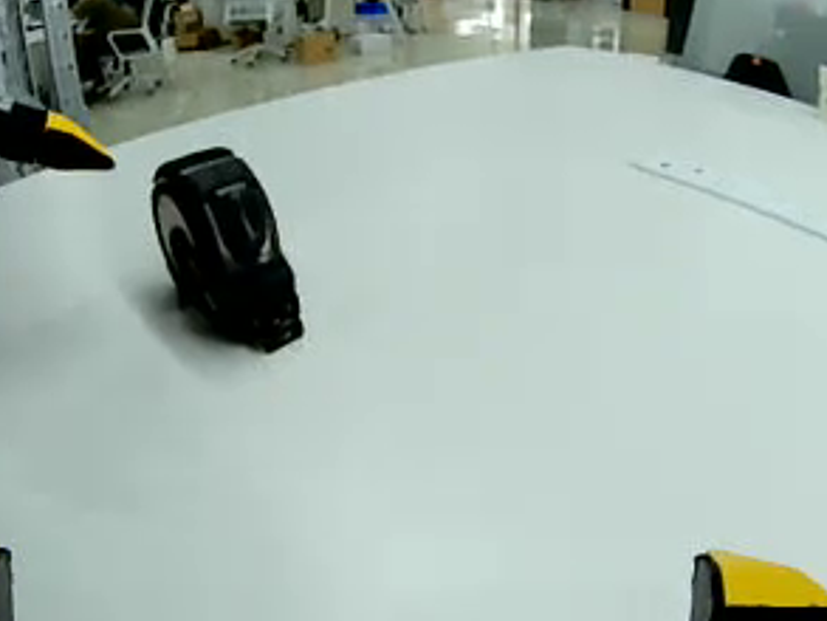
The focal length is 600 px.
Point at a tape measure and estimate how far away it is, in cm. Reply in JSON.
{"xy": [224, 244], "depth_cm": 28.4}
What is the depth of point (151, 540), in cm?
19.6
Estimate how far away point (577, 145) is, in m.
0.538
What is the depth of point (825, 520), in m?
0.160
